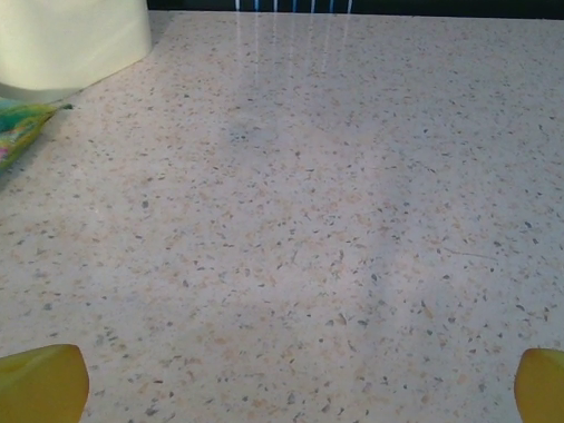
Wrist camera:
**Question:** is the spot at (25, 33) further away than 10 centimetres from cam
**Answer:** Yes.

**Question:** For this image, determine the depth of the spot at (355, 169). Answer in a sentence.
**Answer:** It's 26.1 centimetres away.

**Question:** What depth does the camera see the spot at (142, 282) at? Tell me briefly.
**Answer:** Roughly 20.3 centimetres from the viewpoint.

